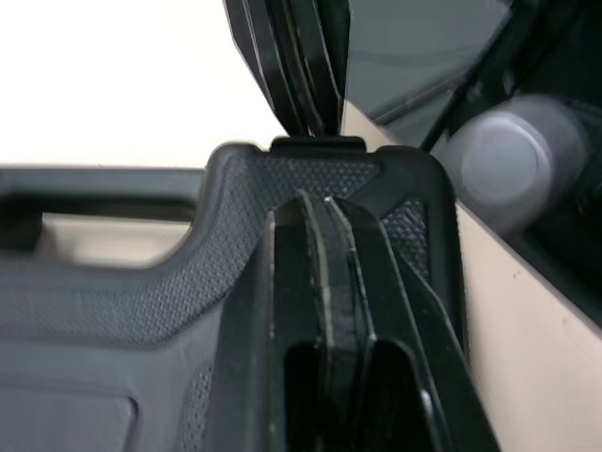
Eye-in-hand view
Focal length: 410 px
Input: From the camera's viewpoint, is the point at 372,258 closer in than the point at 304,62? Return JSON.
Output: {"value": true}
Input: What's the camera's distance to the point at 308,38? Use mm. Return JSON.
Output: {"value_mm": 109}
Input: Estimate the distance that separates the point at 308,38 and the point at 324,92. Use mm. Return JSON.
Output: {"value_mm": 16}
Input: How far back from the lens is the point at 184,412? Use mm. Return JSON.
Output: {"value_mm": 84}
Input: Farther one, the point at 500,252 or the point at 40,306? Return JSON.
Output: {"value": "point at 500,252"}
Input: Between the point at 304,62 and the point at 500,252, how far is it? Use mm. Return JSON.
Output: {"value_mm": 90}
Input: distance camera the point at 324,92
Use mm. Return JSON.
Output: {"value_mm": 119}
